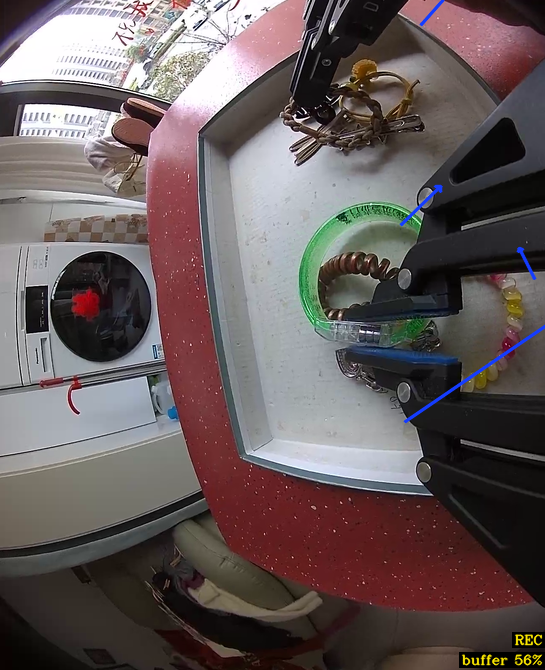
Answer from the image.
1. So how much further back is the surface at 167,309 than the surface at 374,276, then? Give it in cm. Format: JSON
{"result_cm": 19}
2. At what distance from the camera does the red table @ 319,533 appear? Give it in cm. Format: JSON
{"result_cm": 18}
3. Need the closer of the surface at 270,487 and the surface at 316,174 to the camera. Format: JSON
{"result": "surface at 316,174"}
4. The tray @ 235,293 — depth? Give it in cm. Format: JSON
{"result_cm": 19}
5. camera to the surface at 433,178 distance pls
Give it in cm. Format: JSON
{"result_cm": 6}
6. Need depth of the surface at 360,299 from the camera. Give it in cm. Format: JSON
{"result_cm": 14}
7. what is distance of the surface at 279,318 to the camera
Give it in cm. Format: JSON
{"result_cm": 18}
